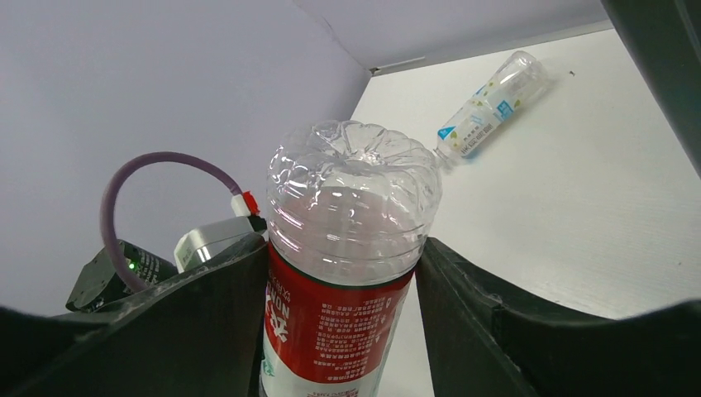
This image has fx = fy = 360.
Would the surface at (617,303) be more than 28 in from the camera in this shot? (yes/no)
No.
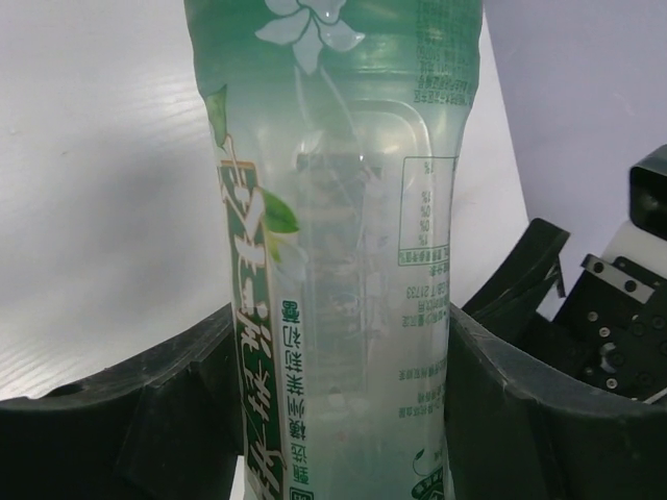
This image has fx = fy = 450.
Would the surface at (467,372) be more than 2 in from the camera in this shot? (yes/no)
Yes.
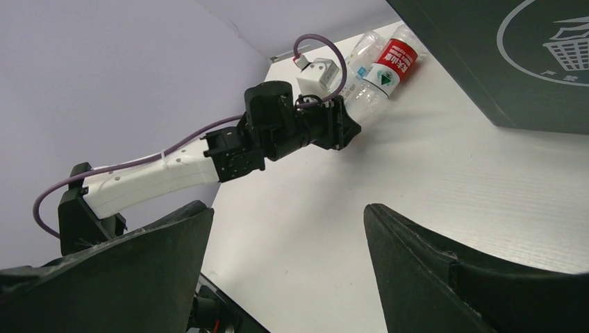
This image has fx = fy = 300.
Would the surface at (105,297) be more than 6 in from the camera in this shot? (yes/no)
No.
